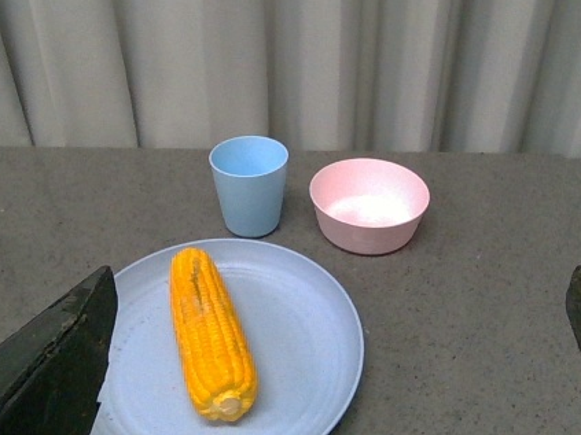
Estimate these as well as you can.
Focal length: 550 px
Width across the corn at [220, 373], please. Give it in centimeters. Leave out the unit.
4.6
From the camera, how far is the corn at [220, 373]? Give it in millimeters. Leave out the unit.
357
